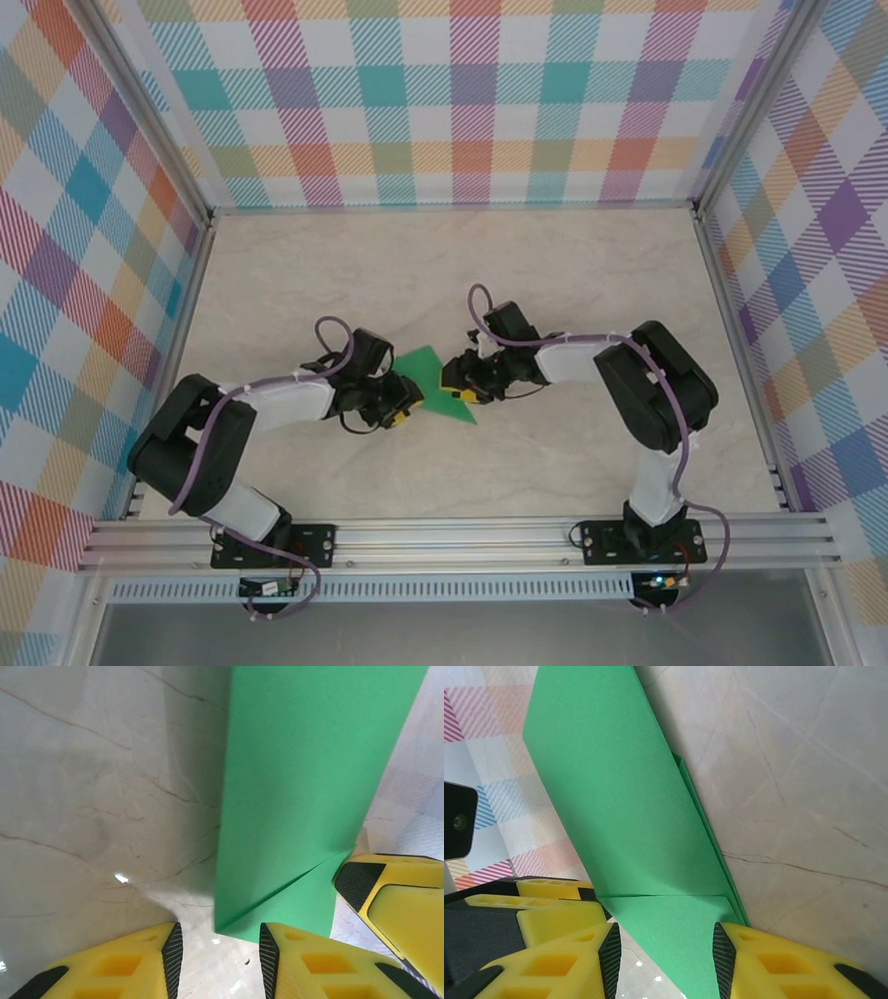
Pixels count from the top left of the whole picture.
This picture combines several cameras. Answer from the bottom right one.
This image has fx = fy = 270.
Q1. how much do i slide the jaws over and up or down so they're lined up on the paper plane at x=624, y=819
Roughly is fine. Tell me briefly.
A1. 2 cm left and 3 cm up, then it's aligned.

Q2. What is the projected distance from the fingertips to the paper plane at x=624, y=819 along the approach direction? Roughly is fine. Tell me briefly.
A2. 4 cm along the approach axis.

